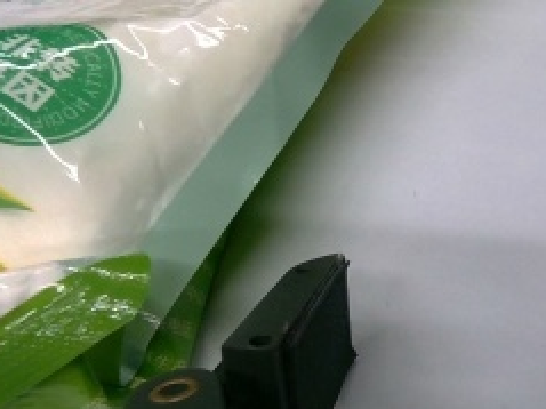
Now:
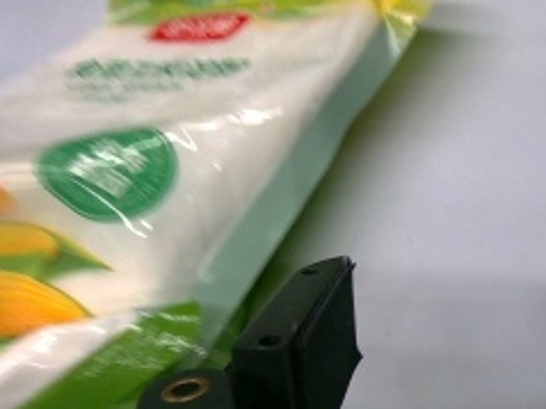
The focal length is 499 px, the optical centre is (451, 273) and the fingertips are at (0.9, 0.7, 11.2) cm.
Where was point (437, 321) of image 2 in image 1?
[446, 290]
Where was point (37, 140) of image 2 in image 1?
out of view
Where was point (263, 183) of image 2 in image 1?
[238, 110]
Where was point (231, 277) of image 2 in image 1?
[194, 226]
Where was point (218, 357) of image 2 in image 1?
[177, 328]
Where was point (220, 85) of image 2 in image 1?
out of view
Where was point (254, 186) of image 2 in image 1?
[226, 112]
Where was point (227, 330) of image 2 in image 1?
[188, 293]
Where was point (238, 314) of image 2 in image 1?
[203, 272]
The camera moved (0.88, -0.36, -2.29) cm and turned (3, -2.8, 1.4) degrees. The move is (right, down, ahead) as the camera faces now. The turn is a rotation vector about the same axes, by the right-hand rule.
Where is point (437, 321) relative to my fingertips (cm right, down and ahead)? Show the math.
Same point in image 1: (446, 290)
Lens distortion: small
With the camera's turn undone = (446, 290) rotated by (-3, 2.8, -1.4) degrees = (471, 316)
Disparity in x = 471 - 437 = 34 px
Pixels from centre = 471 - 451 = 20 px
Depth = (focal length · move right - pixels from centre · move ahead) / disparity = (499 · 0.88 - 20 · (-2.29)) / 34 = (439.12 - (-45.8)) / 34 = 484.92 / 34 = 14.3 cm
Right of the camera = (x - centre x) · depth / focal length = (437 - 451) · 14.3 / 499 = -0.4 cm
Down from the camera = (y - centre y) · depth / focal length = (321 - 273) · 14.3 / 499 = 1.4 cm
Offset = (right, down, depth) - fingertips = (-0.4, 1.4, 14.3) - (0.9, 0.7, 11.2) = (-1.3, 0.7, 3.1) cm
Between the fingers? no
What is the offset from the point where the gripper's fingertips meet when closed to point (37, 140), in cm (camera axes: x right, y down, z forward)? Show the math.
Same point in image 1: out of view, so can't triangulate
Estimated depth ≈ 11.8 cm
Right of the camera = (x - centre x) · depth / focal length = (37 - 451) · 11.8 / 499 = -9.8 cm
Down from the camera = (y - centre y) · depth / focal length = (140 - 273) · 11.8 / 499 = -3.1 cm
Offset = (right, down, depth) - fingertips = (-9.8, -3.1, 11.8) - (0.9, 0.7, 11.2) = (-10.7, -3.8, 0.6) cm
Between the fingers? no
